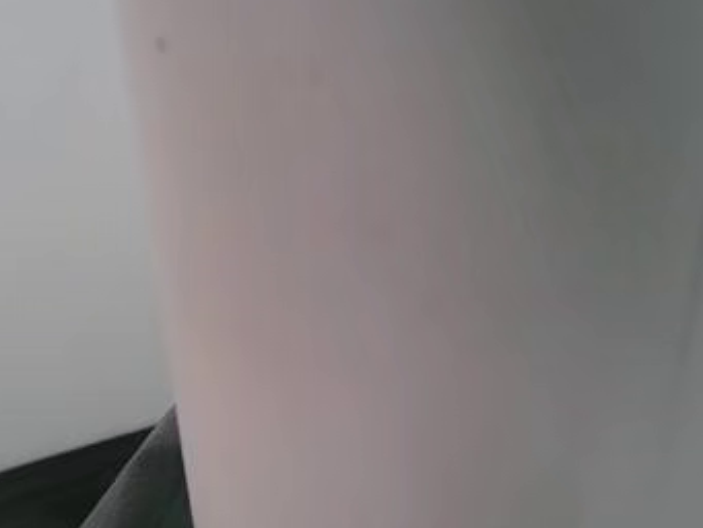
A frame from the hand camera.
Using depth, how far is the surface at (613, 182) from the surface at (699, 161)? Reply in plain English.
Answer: In the real scene, the surface at (613, 182) and the surface at (699, 161) are separated by 0.5 centimeters, point to point.
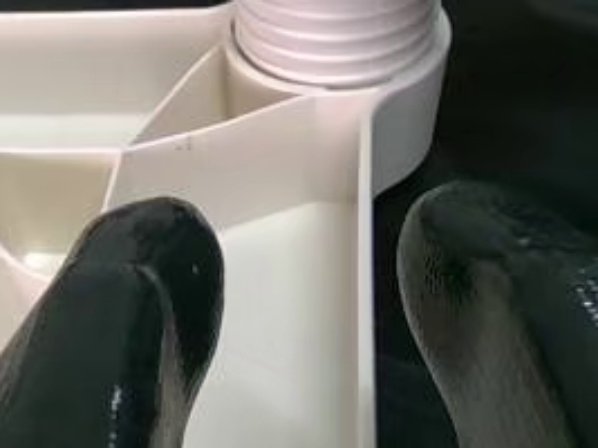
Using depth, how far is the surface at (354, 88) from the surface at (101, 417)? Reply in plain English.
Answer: In the real scene, the surface at (354, 88) and the surface at (101, 417) are separated by 13.6 centimeters, point to point.
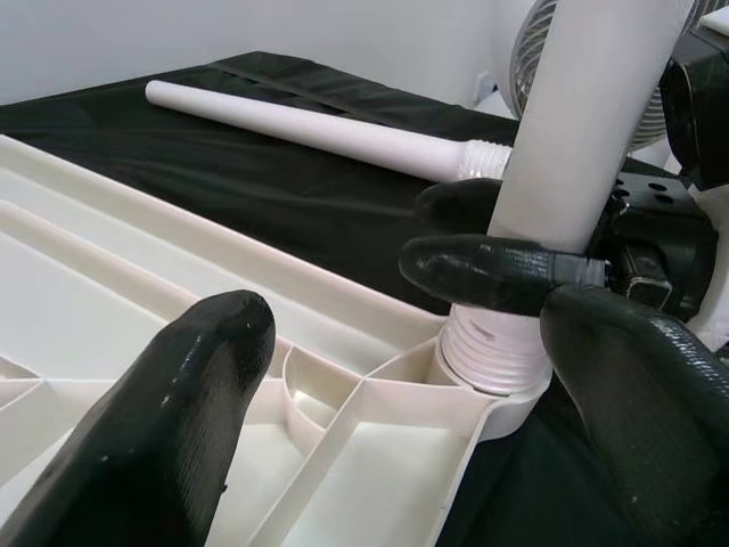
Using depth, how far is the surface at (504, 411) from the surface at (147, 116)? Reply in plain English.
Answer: In the real scene, the surface at (504, 411) and the surface at (147, 116) are separated by 41.0 centimeters, point to point.
